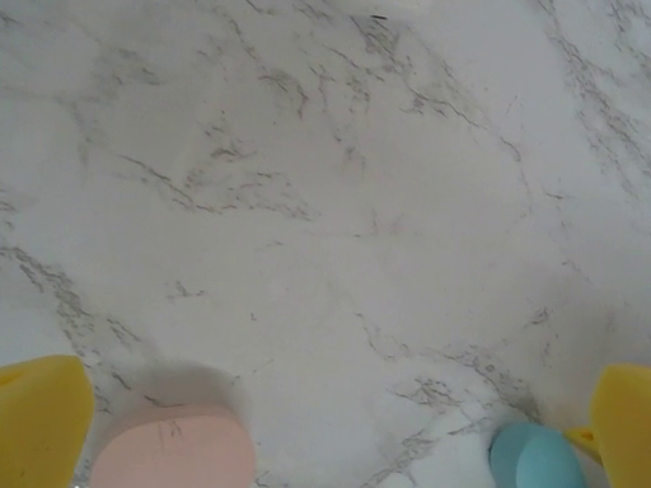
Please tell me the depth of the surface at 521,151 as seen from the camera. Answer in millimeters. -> Approximately 281 mm.
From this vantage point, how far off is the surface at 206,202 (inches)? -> Approximately 8.4 in.
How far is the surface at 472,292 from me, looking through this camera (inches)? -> Approximately 10.5 in.
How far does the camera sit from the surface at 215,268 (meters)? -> Approximately 0.216 m.
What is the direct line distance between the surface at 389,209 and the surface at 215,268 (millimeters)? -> Approximately 90 mm.
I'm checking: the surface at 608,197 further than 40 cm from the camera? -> No.
